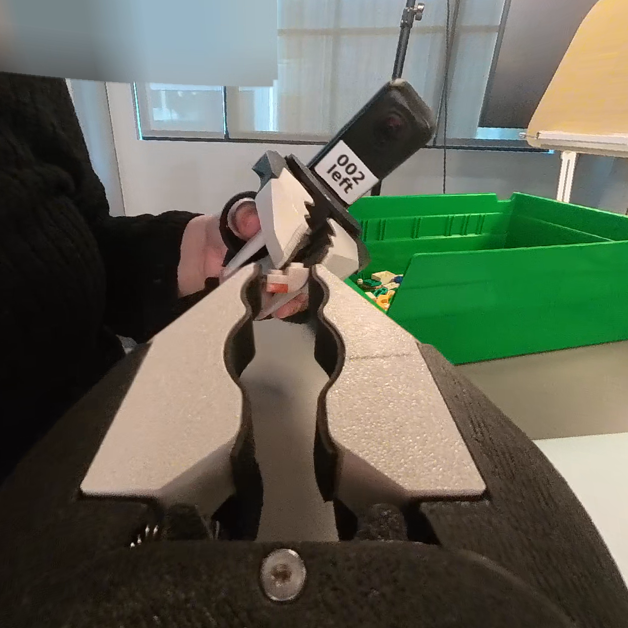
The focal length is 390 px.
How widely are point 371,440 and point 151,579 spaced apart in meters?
0.04

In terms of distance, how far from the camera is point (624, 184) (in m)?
2.38

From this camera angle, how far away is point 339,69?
266.7cm

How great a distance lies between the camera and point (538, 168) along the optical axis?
2755 mm

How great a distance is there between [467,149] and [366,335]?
3086mm

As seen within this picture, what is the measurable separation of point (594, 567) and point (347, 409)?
42 millimetres

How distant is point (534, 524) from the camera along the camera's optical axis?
0.06 meters

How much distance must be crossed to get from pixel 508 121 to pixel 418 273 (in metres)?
1.44

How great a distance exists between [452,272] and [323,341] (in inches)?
7.61

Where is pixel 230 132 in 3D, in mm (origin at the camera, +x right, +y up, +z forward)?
(-640, 1383, 2895)

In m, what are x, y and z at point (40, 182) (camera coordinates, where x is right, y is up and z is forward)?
(-0.166, 0.079, 0.222)

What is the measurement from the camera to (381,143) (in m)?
0.26

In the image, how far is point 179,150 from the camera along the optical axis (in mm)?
2887

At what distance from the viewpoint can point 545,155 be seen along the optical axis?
2709 millimetres

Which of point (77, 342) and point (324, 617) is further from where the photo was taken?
point (77, 342)

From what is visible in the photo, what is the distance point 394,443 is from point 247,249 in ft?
0.47

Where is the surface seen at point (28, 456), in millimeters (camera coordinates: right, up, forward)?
(-51, -25, 67)

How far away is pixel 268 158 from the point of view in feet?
0.71

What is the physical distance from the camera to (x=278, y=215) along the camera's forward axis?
170mm

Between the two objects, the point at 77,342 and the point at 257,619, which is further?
the point at 77,342
